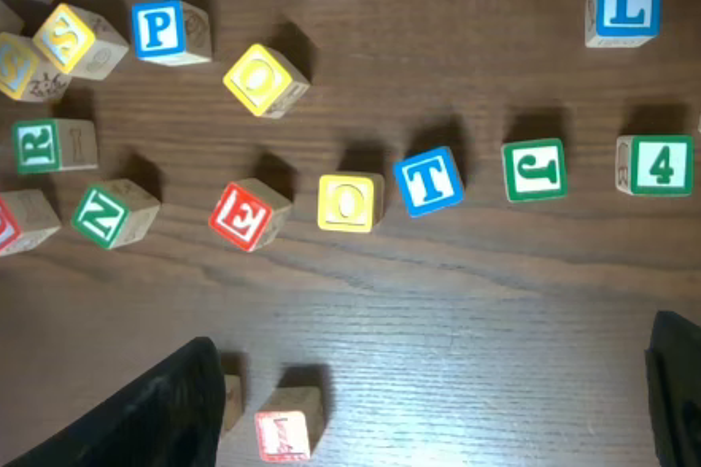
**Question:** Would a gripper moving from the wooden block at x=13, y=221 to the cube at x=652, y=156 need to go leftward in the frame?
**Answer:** no

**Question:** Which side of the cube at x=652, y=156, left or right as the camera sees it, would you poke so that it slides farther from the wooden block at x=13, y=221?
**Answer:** left

